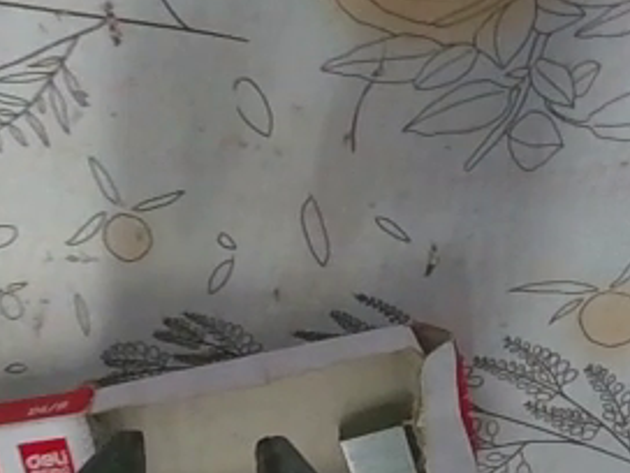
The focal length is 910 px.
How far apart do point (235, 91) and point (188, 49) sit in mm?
11

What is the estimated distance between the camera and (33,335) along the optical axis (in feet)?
0.57

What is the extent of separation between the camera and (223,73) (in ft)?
0.52

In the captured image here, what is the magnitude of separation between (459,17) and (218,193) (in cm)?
5.0

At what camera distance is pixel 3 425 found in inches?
6.25

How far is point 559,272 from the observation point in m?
0.17

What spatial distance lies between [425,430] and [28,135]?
91 millimetres

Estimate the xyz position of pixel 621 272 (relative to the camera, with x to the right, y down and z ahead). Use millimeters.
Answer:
(54, 7, 167)

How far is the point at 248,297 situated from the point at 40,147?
0.155ft

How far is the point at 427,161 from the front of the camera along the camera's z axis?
163 millimetres

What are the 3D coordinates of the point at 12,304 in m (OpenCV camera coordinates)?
(-0.059, 0.013, 0.173)

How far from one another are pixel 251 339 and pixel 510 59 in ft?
0.22

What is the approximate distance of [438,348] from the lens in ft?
0.54

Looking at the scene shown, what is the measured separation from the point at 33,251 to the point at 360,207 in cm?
6.2

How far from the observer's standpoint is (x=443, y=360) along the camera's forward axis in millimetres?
165

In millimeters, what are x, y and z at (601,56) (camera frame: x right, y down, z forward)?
(46, -29, 158)

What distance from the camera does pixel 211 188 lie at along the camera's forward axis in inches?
6.51

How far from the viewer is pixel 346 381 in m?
0.17
